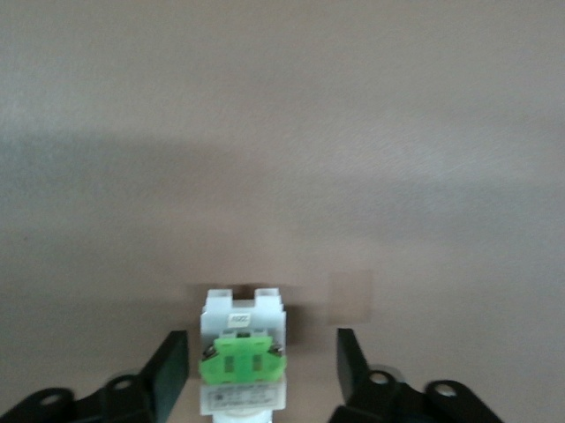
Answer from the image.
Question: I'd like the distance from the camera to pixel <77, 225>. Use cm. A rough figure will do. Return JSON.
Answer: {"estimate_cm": 15}

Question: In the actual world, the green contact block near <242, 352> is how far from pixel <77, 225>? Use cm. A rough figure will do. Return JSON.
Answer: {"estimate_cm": 9}

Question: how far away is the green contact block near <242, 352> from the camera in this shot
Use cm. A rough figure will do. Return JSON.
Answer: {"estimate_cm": 15}

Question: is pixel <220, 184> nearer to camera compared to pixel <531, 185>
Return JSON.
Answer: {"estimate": true}

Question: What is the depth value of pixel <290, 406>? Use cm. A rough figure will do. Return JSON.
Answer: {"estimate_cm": 18}

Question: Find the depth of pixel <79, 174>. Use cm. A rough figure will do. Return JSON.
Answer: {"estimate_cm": 15}

